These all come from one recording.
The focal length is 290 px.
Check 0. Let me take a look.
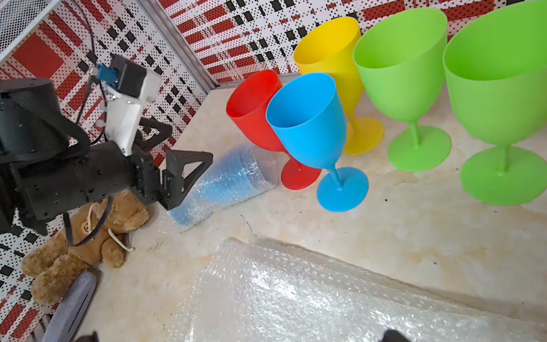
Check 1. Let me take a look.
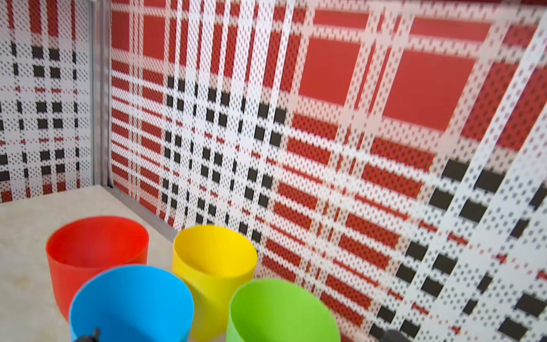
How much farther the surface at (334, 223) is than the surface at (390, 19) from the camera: 7.9 cm.
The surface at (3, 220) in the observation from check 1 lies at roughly 46.1 cm from the camera.
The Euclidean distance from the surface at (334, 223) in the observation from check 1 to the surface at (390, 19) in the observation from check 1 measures 24.3 cm.
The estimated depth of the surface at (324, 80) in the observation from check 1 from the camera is 40.1 cm.
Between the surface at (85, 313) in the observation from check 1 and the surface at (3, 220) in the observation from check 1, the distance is 45.6 cm.
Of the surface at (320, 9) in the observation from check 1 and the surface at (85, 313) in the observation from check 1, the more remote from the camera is the surface at (320, 9) in the observation from check 1.
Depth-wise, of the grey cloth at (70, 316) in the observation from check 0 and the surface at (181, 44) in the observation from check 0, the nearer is the grey cloth at (70, 316) in the observation from check 0.
